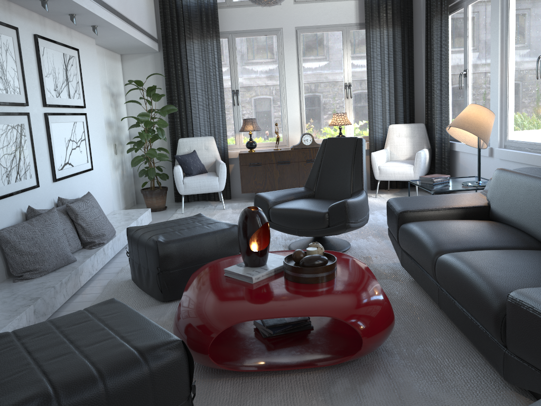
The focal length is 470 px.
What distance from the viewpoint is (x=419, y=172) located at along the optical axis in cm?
517

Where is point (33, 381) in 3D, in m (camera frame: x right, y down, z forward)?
(-0.64, 0.53, 1.26)

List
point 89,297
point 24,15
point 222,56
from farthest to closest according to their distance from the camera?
point 222,56
point 24,15
point 89,297

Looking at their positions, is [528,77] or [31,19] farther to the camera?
[528,77]

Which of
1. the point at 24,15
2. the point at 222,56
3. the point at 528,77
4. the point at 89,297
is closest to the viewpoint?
the point at 89,297

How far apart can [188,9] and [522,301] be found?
5.15 metres

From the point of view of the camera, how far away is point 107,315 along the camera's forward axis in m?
1.67

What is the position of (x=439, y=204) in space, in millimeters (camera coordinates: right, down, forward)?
(1062, 130, 2945)

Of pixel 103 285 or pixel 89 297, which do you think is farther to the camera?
pixel 103 285

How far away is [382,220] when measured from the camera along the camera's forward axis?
4348mm

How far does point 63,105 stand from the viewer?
377 cm

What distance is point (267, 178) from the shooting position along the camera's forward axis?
5.56m

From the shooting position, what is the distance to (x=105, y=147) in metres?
4.78

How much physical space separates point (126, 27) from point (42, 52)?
1.10 metres

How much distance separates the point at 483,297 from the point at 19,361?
1582mm

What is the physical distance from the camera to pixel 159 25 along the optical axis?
5766 mm

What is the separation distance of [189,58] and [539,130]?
3865mm

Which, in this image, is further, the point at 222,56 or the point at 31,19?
the point at 222,56

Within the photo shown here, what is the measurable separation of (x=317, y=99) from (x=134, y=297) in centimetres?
385

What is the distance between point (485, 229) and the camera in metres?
2.51

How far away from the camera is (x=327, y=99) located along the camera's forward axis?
19.5 ft

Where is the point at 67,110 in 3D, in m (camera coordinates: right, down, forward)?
(-1.69, -0.61, 3.91)

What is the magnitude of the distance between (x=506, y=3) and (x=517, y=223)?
2.37 meters
